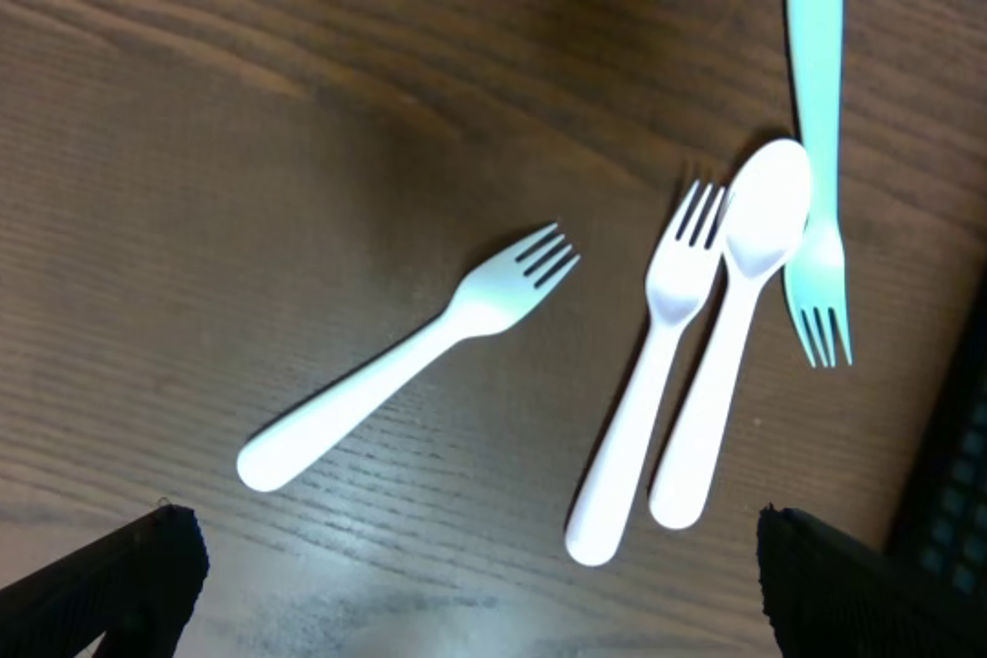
Give me the fingertip distance to the spoon seen at [768, 194].
A. 7.8 inches
B. 12.1 inches
Answer:
A
How far is the white plastic fork seen at [509, 284] from where the fingertips are?
A. 2.5 inches
B. 3.7 inches
C. 5.7 inches
Answer:
C
What is the distance that the fingertips are from the teal plastic fork seen at [812, 275]?
A. 8.2 inches
B. 3.9 inches
Answer:
A
